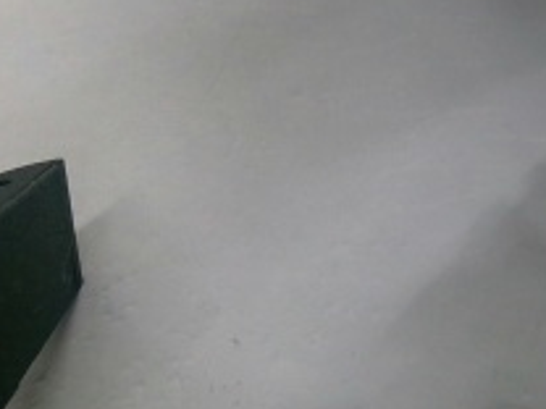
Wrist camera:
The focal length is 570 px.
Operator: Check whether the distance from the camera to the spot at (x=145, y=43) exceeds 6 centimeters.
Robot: Yes
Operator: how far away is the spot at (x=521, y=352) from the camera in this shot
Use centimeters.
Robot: 9.2
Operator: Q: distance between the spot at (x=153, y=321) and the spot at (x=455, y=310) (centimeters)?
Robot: 5.1
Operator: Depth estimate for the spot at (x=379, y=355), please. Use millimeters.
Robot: 92
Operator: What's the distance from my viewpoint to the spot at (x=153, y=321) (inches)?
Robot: 3.7
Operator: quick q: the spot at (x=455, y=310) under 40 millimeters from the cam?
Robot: No
